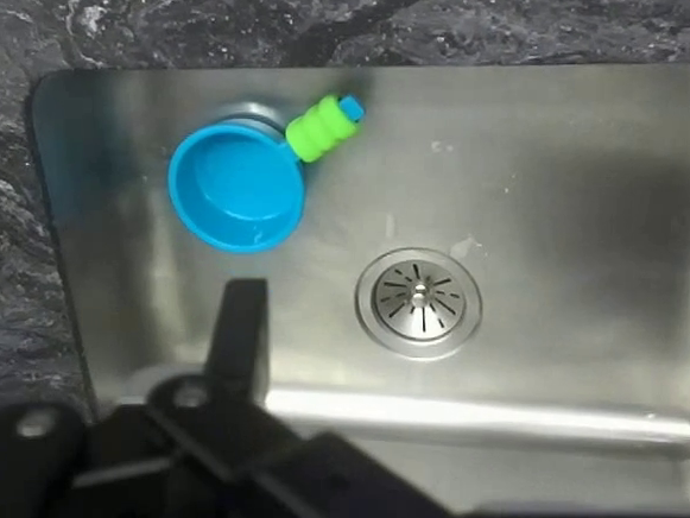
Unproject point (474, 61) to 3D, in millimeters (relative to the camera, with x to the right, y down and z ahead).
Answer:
(80, -123, 536)

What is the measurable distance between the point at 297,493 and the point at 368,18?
1.577 ft

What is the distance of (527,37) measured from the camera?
524 mm

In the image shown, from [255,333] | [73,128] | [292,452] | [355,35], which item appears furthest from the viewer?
[73,128]

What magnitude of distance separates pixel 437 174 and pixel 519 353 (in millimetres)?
192

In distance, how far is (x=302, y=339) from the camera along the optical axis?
0.85 m

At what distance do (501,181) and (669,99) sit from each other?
0.15 metres

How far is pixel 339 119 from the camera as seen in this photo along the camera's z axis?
2.228 ft

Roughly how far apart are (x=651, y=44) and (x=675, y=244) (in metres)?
0.26

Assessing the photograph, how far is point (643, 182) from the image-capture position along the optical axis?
0.70 m

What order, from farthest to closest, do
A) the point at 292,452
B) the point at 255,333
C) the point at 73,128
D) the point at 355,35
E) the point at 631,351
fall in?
the point at 631,351, the point at 73,128, the point at 355,35, the point at 255,333, the point at 292,452

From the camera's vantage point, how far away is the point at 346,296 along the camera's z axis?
2.672ft

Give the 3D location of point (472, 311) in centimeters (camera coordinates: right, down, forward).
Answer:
(11.5, 4.8, 79.6)

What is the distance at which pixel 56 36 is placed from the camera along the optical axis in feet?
1.92

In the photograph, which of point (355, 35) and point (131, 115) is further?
point (131, 115)

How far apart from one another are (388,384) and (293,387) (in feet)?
0.31

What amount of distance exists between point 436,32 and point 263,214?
10.71 inches

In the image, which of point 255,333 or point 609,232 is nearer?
point 255,333

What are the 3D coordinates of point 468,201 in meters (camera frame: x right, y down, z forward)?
(0.106, -0.050, 0.744)

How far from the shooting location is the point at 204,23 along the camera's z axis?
1.838 feet

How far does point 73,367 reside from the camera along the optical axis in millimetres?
728

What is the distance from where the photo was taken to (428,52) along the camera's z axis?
53.9cm

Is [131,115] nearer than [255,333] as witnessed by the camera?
No
